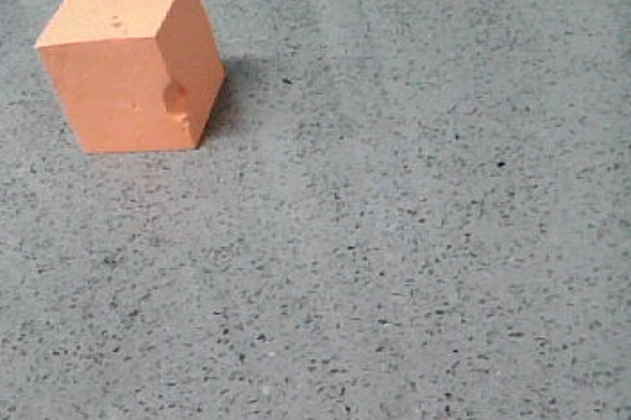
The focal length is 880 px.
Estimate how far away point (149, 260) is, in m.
0.371
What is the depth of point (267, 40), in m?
0.470
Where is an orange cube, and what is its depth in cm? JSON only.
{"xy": [127, 47], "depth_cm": 38.2}
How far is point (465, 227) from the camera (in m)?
0.343
